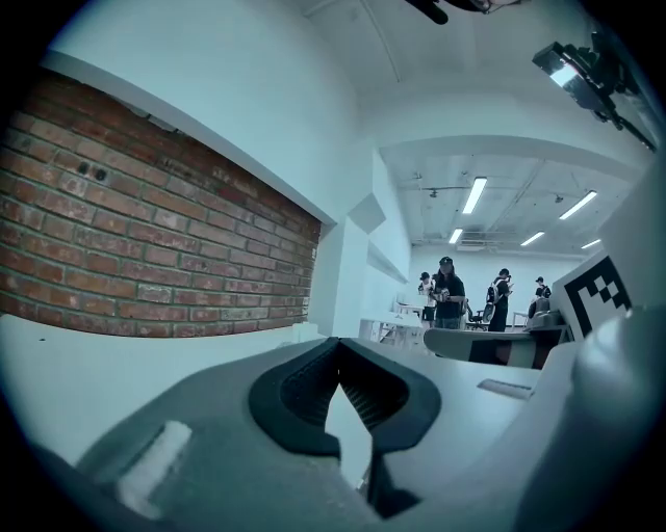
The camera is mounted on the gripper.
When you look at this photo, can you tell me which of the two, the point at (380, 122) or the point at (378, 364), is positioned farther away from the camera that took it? the point at (380, 122)
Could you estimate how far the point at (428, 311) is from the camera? 274.5 cm
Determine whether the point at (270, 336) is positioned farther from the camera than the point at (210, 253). yes
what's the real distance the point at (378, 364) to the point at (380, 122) 164.0 cm
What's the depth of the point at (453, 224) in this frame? 354.1 cm
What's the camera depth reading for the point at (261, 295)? 65.2 cm
